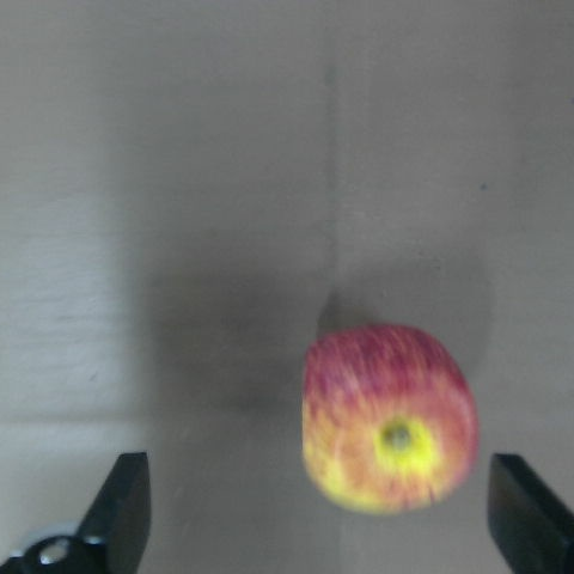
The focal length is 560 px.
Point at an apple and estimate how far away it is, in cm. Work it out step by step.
Location: (390, 409)
Edges: (303, 419), (476, 419)
Apparent span = 476 - 303 = 173 px
Real span: about 5.6 cm
Depth = focal length * real span / apparent span = 560 * 5.6 / 173 = 18.1 cm
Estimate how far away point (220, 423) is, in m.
0.244
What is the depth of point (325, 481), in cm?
18.2
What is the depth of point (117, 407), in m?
0.243
